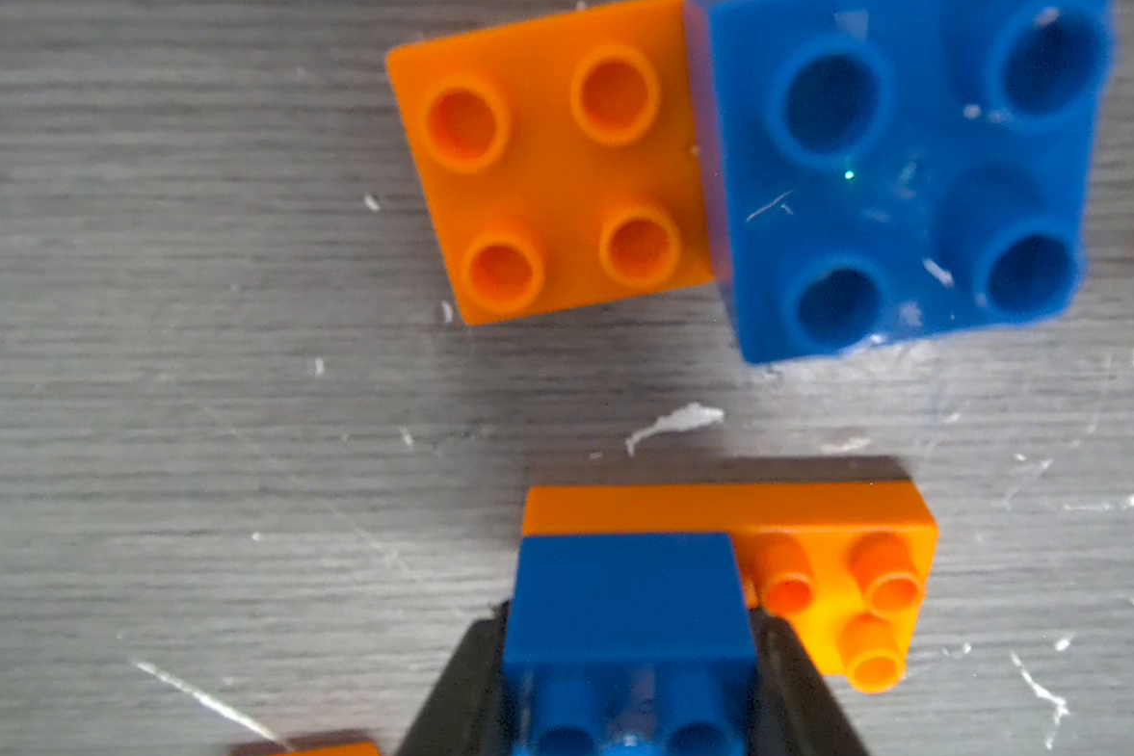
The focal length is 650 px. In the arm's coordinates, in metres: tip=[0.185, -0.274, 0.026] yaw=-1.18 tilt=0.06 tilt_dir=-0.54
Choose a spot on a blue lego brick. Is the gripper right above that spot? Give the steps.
Blue lego brick: pixel (629, 638)
Going straight down, the gripper lands at: (613, 661)
Offset right in the image ~ 0.001 m
Offset up in the image ~ 0.021 m
Image right, in the arm's axes = (cos(yaw), sin(yaw)) = (cos(-1.18), sin(-1.18)) = (0.381, -0.925)
Image up, in the arm's axes = (-sin(yaw), cos(yaw)) = (0.925, 0.381)
Move = offset right * image right + offset up * image up = 0.001 * (0.381, -0.925) + 0.021 * (0.925, 0.381) = (0.020, 0.007) m
Goal = tip + move = (0.185, -0.274) + (0.020, 0.007) = (0.205, -0.267) m
Distance to move = sqrt(0.020**2 + 0.007**2) = 0.021 m
Lined up (within 0.02 m)? 0.021 >= 0.02, so no
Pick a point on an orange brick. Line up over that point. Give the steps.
Orange brick: pixel (545, 112)
Going straight down, the gripper lands at: (613, 661)
Offset right in the image ~ -0.007 m
Offset up in the image ~ 0.075 m
Image right, in the arm's axes = (cos(yaw), sin(yaw)) = (cos(-1.18), sin(-1.18)) = (0.381, -0.925)
Image up, in the arm's axes = (-sin(yaw), cos(yaw)) = (0.925, 0.381)
Move = offset right * image right + offset up * image up = -0.007 * (0.381, -0.925) + 0.075 * (0.925, 0.381) = (0.067, 0.035) m
Goal = tip + move = (0.185, -0.274) + (0.067, 0.035) = (0.252, -0.239) m
Distance to move = sqrt(0.067**2 + 0.035**2) = 0.076 m
Lined up before the move (within 0.02 m)? 0.076 >= 0.02, so no
